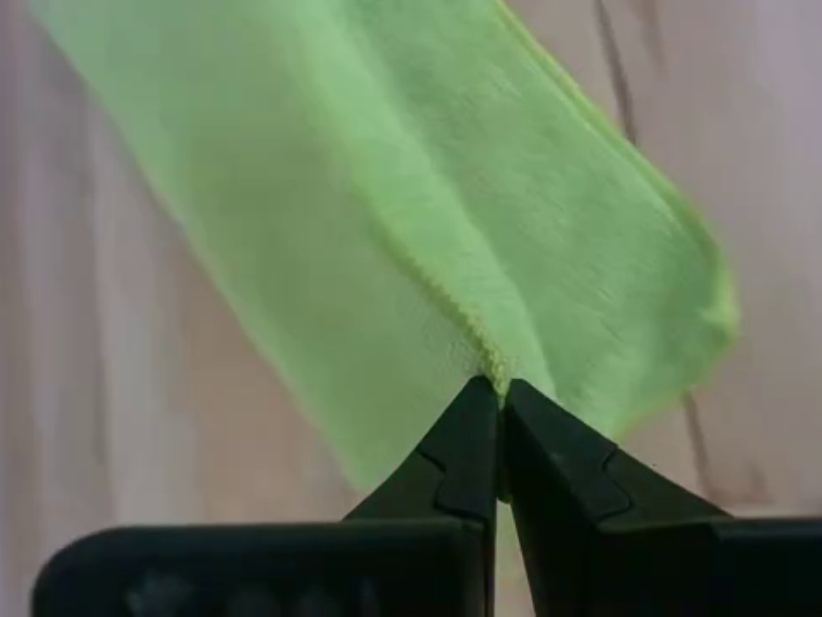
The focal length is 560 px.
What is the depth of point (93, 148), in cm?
24.9
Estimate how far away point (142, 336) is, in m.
0.229
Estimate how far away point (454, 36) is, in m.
0.194
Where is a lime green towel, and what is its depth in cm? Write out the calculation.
Position in the image: (286, 113)
Edge pixels: (220, 287), (553, 65)
Size in pixels = √((553 − 220)² + (287 − 65)²) = 400 px
Actual size ≈ 14.7 cm
Depth = focal length × actual size ÷ size in pixels = 560 × 14.7 ÷ 400 = 20.6 cm
